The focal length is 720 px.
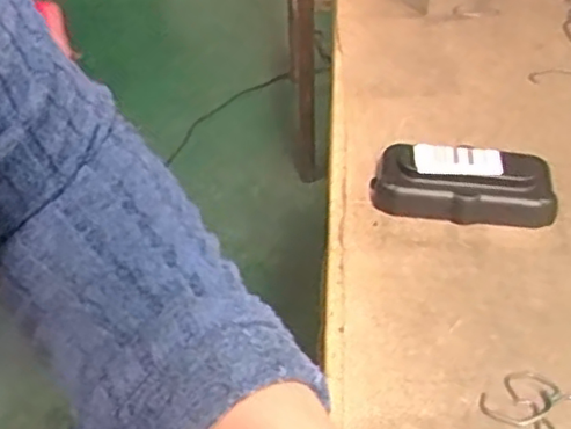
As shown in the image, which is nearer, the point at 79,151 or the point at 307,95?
the point at 79,151

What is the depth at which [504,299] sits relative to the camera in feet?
1.330

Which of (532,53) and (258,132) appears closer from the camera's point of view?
(532,53)

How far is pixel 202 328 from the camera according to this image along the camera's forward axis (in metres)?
0.229

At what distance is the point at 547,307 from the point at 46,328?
0.267 meters

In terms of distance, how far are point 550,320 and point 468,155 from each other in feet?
0.363

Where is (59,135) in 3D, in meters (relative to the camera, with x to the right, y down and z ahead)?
(-0.082, -0.029, 0.265)

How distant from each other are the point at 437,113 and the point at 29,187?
334 millimetres

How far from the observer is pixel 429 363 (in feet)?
1.237

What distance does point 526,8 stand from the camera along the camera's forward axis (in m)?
0.620

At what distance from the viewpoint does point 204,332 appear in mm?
228

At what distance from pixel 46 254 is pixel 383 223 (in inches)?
9.27

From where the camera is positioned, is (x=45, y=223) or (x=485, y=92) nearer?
(x=45, y=223)

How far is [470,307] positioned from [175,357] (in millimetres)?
225

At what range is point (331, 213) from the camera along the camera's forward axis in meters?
0.458

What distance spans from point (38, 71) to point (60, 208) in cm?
5.4

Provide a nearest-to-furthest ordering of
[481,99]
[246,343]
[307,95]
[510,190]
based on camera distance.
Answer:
1. [246,343]
2. [510,190]
3. [481,99]
4. [307,95]

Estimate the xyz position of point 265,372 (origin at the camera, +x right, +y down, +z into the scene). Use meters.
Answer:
(-0.006, 0.046, 0.212)

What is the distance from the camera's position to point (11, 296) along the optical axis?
27.8 cm

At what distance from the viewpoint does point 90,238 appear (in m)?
0.264

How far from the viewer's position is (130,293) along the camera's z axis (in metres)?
0.247

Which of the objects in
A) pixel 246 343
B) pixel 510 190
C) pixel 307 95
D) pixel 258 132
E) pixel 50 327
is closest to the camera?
pixel 246 343

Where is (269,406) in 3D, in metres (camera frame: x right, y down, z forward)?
(-0.005, 0.055, 0.210)
